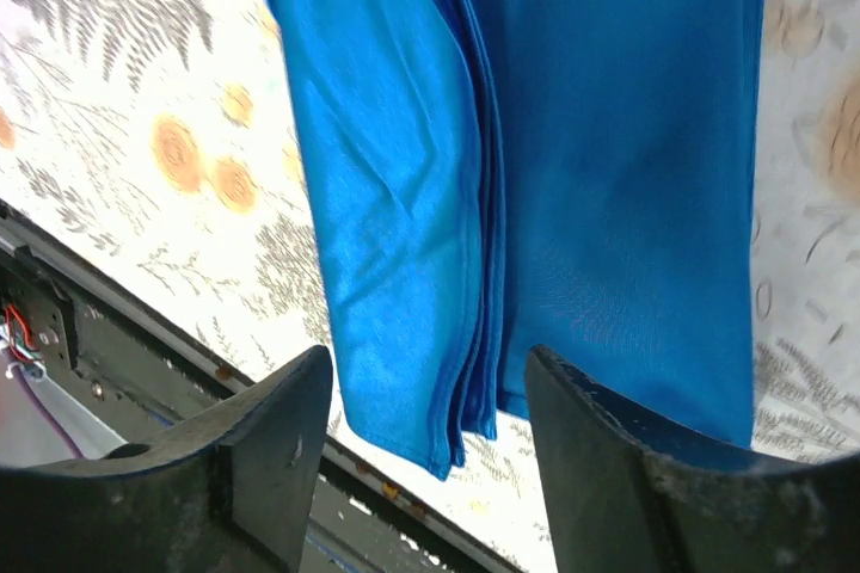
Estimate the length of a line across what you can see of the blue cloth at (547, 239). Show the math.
Real span ≈ 15.4 cm
Endpoints: (317, 239), (749, 239)
Apparent span = 749 − 317 = 432 px
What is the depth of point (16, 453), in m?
0.606
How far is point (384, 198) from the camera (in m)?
0.195
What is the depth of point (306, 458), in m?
0.115
